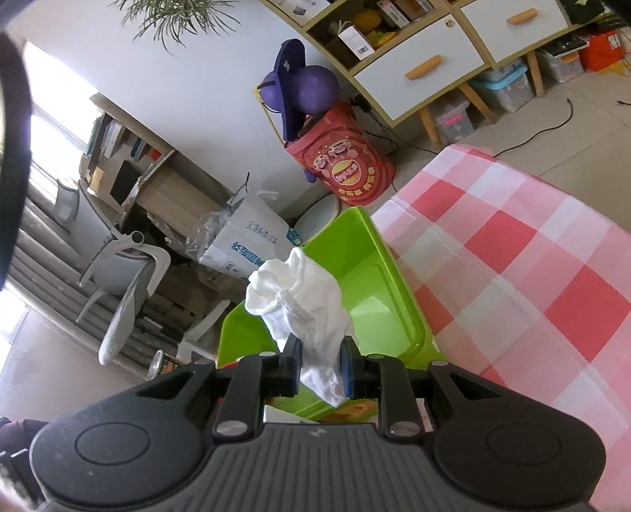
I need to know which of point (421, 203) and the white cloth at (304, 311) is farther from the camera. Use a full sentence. Comparing the white cloth at (304, 311) and point (421, 203), the more distant object is point (421, 203).
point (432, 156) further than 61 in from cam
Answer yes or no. no
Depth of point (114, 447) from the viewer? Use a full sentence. The camera sees point (114, 447) at a depth of 4.1 cm.
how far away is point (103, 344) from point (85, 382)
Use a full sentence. The real-world distance between point (85, 382) and point (103, 344) is approximately 54.8 cm.
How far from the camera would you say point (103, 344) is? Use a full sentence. Point (103, 344) lies at roughly 100.4 cm from the camera.
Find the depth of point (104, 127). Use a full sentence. Along the camera's viewing axis, point (104, 127) is 102.9 cm out.
